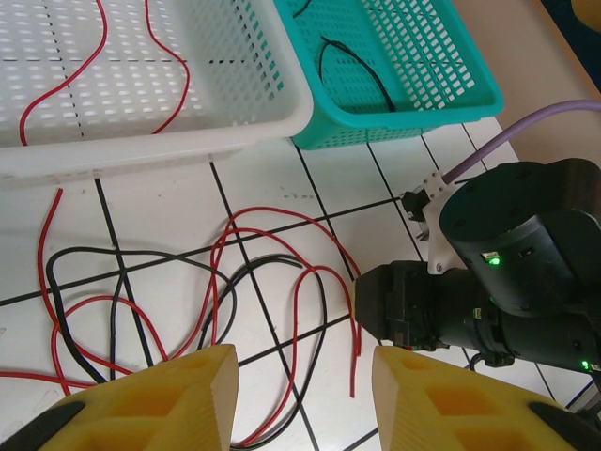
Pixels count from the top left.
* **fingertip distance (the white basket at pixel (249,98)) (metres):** 0.29
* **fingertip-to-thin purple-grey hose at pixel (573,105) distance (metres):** 0.26
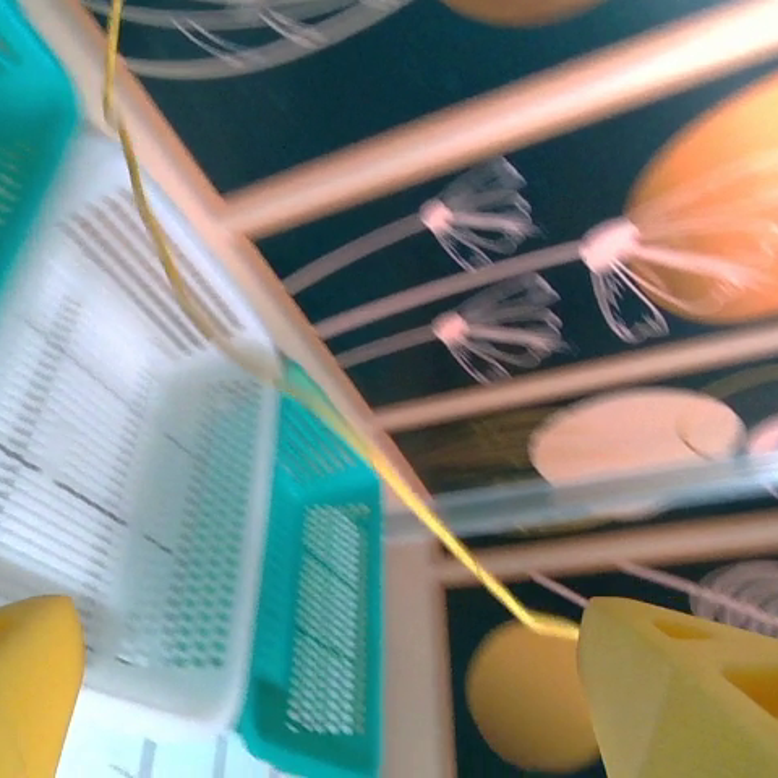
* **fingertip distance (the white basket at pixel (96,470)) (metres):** 0.44
